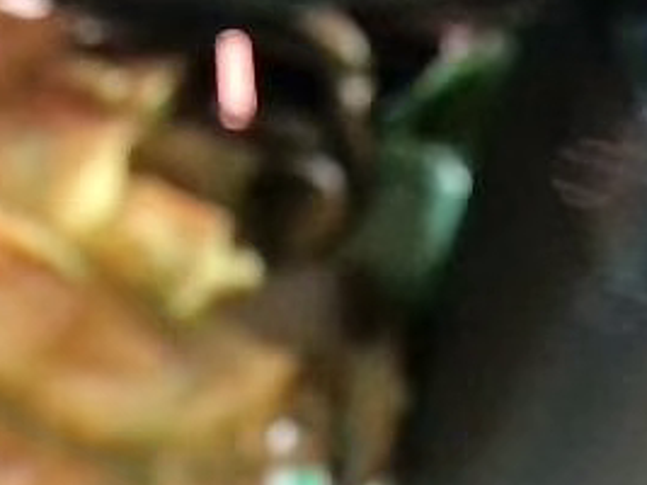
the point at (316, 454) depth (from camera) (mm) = 78
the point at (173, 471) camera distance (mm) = 76
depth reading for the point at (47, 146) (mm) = 71
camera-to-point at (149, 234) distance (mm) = 72
